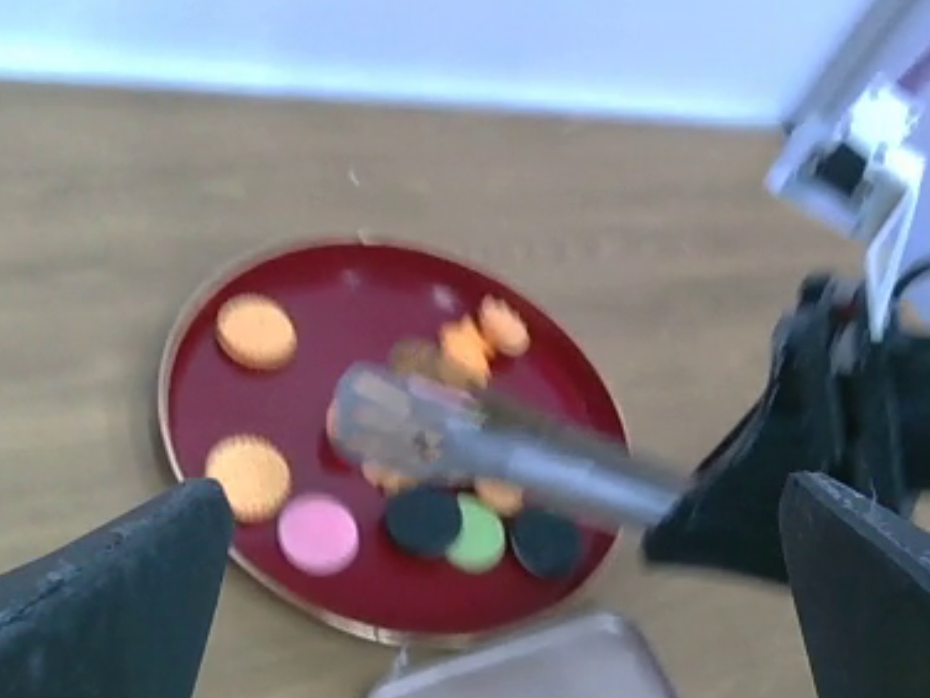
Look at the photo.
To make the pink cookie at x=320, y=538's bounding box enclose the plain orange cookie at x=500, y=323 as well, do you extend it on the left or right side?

right

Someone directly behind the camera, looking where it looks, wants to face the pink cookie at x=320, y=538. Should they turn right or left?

left

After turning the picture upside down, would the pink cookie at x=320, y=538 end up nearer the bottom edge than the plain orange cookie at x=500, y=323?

no

